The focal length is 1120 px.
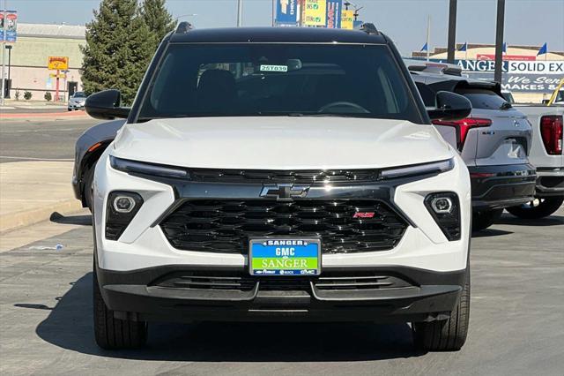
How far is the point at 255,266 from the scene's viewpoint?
213 inches

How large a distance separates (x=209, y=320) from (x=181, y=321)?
15 cm

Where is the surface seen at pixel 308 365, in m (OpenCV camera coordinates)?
(0.14, 0.95, 6.00)

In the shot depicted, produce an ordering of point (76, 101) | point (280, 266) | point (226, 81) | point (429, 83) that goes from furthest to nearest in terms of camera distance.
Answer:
point (76, 101) > point (429, 83) > point (226, 81) > point (280, 266)

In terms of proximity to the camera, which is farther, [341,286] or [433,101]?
[433,101]

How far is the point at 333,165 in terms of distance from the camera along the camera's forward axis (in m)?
5.46

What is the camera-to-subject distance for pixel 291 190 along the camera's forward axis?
5.43 meters

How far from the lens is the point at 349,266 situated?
17.8 feet

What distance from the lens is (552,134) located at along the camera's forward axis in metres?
13.1

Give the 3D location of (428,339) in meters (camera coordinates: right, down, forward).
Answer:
(0.82, 0.84, 6.21)

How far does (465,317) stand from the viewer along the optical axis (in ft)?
20.0

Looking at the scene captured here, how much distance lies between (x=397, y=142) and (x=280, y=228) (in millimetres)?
845

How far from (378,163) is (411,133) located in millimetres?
719

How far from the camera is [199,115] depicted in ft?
21.9

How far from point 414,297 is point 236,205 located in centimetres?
100

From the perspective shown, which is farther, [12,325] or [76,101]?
[76,101]

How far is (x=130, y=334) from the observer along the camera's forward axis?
6156 mm

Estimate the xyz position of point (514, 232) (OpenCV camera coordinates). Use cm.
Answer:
(274, 52, 1315)

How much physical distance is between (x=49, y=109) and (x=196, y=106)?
73.0 m

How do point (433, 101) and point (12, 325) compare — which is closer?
point (12, 325)

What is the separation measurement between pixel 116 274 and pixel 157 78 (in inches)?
71.0

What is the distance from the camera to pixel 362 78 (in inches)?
278

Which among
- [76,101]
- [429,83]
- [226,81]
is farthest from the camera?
[76,101]
